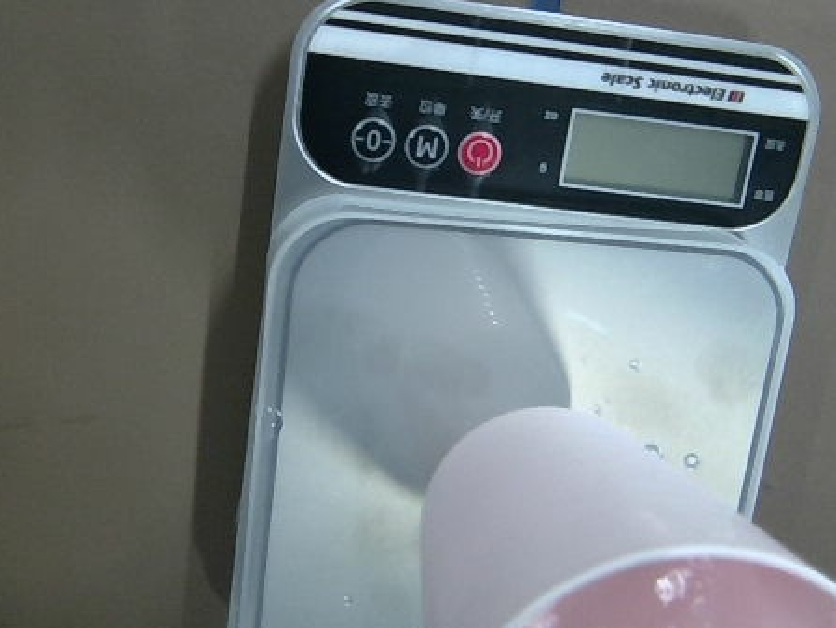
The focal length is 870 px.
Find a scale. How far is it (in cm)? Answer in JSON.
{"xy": [537, 209], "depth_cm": 23.7}
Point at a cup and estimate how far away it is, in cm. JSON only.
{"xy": [579, 554], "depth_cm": 14.7}
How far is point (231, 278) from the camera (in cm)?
25.3
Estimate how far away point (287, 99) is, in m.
0.225
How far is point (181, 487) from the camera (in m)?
0.264
